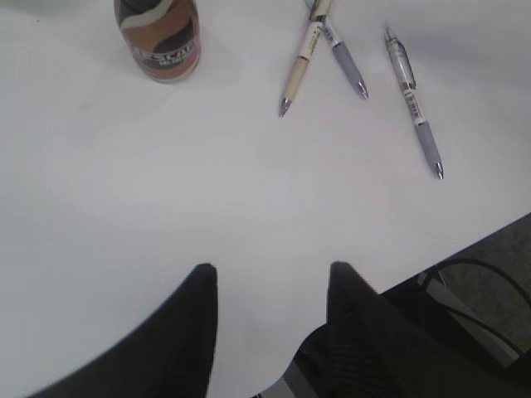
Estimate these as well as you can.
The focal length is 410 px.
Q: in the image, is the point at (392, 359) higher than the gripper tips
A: No.
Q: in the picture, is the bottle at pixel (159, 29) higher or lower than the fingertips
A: Higher.
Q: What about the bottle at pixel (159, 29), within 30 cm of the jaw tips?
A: Yes.
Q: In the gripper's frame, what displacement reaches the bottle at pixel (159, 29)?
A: Left by 7.4 cm, up by 7.2 cm, forward by 19.0 cm.
